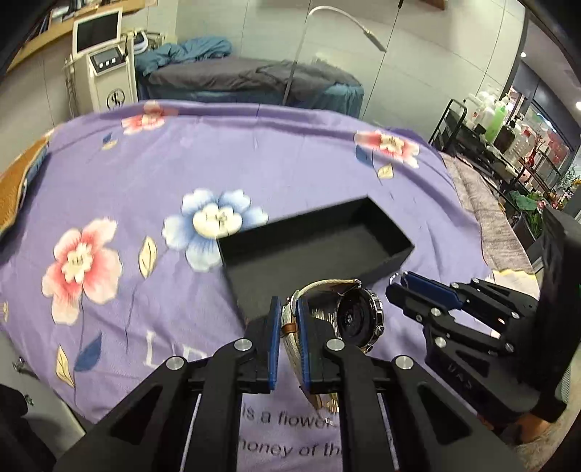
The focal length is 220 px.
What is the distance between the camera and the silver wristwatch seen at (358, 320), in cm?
14.2 centimetres
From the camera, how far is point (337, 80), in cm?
79.4 centimetres
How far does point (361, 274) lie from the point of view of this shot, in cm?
19.9 centimetres
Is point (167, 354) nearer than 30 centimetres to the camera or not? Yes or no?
Yes
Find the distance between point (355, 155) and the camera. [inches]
15.9 inches
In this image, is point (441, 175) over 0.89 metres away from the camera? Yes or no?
No
